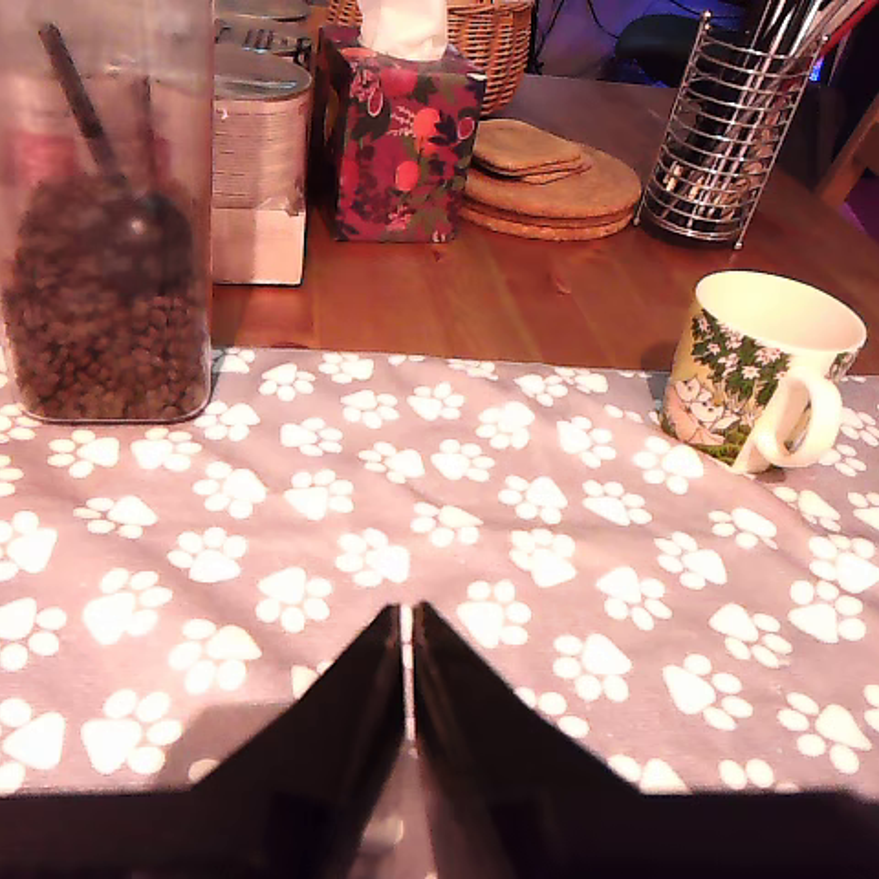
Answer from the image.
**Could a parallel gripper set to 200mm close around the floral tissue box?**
yes

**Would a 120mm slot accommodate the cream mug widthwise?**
yes

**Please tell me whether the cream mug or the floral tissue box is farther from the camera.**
the floral tissue box

